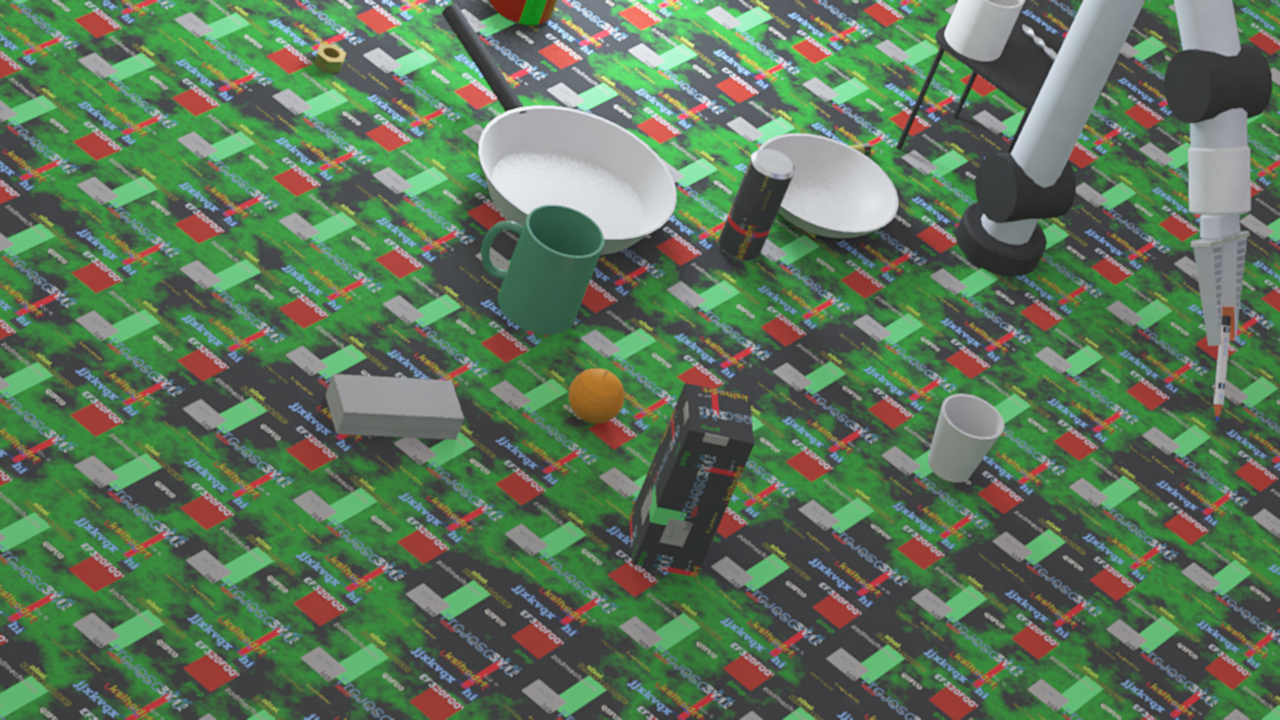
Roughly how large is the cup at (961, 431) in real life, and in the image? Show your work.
Actual size ~ 9.8 cm
Edge pixels: (934, 471), (983, 401)
Size in the image = sqrt((983 - 934)**2 + (471 - 401)**2) = 85 px
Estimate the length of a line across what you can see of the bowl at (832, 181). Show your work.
Actual size ~ 12.5 cm
Edge pixels: (785, 196), (879, 167)
Size in the image = sqrt((879 - 785)**2 + (196 - 167)**2) = 98 px
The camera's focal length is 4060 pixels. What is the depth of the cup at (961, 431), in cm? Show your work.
Depth = focal length * actual size / size in the image = 4060 * 9.8 / 85 = 468.1 cm
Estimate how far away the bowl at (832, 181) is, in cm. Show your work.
Depth = focal length * actual size / size in the image = 4060 * 12.5 / 98 = 517.9 cm
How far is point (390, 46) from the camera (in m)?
4.873
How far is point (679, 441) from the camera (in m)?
4.206
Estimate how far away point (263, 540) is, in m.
4.151
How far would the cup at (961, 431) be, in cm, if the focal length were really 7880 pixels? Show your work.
Depth = focal length * actual size / size in the image = 7880 * 9.8 / 85 = 908.5 cm
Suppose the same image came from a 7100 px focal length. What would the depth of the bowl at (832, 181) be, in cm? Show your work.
Depth = focal length * actual size / size in the image = 7100 * 12.5 / 98 = 905.6 cm
